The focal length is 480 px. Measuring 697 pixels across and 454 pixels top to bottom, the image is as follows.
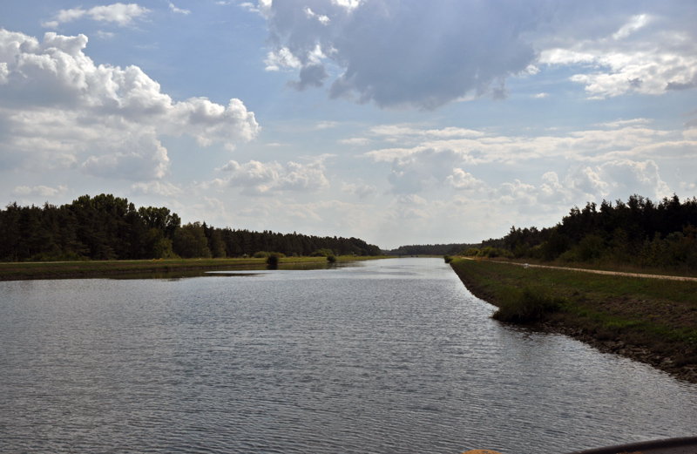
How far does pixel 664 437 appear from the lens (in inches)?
467

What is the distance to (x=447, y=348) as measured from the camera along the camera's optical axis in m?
23.3

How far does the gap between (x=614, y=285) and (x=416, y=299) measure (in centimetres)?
1827

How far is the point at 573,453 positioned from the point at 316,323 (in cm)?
2172

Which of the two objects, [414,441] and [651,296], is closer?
[414,441]

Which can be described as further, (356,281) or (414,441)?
(356,281)

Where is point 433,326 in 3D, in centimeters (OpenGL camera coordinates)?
(527, -616, -3003)

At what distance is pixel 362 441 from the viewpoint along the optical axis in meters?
12.0

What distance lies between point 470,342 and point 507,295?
1025 cm

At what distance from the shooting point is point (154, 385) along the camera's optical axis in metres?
16.9

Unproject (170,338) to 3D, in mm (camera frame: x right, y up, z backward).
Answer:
(-9446, -5912, -25656)

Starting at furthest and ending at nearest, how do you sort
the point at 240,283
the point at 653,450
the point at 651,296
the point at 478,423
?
the point at 240,283, the point at 651,296, the point at 478,423, the point at 653,450

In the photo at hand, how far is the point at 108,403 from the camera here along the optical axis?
14.9m

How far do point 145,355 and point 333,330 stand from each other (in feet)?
34.2

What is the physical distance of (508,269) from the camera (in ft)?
236

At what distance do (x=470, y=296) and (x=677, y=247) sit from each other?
65.4 feet

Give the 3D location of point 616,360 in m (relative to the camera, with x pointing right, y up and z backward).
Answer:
(11.44, -5.69, -20.67)

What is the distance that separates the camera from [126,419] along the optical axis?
13.6 meters

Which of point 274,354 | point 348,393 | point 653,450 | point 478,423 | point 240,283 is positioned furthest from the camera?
point 240,283

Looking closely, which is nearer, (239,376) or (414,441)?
(414,441)

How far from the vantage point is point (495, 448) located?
37.7ft

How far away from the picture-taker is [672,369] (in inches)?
730

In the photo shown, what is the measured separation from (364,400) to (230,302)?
30273 mm
